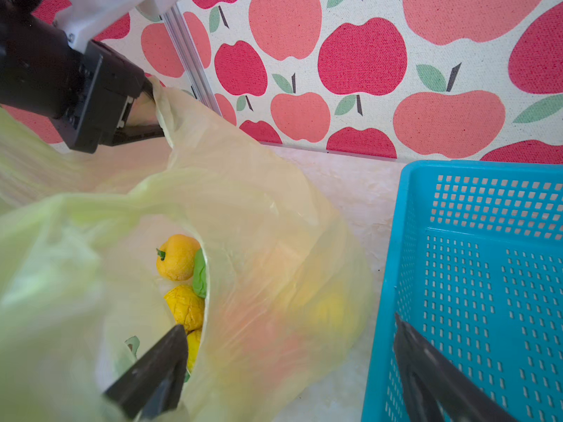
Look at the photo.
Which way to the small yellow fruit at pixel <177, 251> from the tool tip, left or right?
Easy: left.
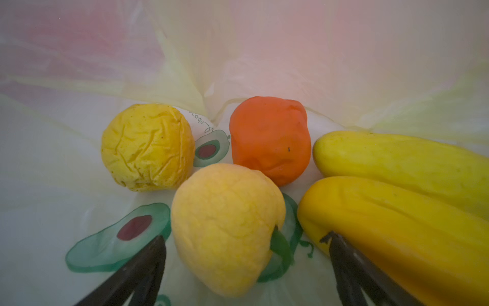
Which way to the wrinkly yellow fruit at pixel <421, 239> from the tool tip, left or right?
Easy: right.
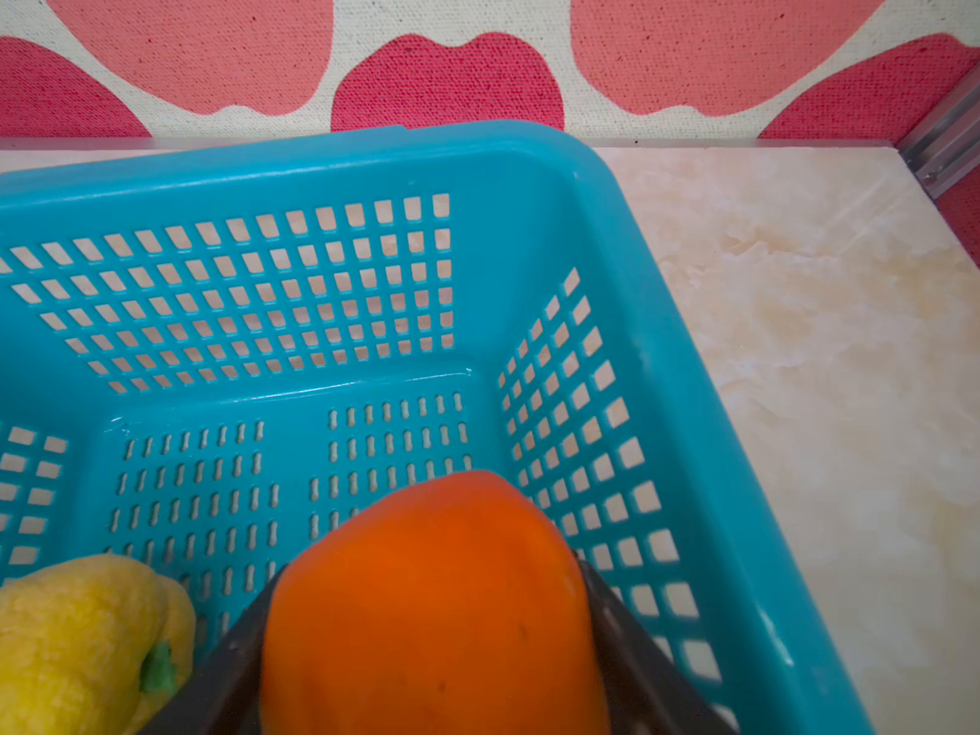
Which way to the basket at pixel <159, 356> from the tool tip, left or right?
Easy: left.
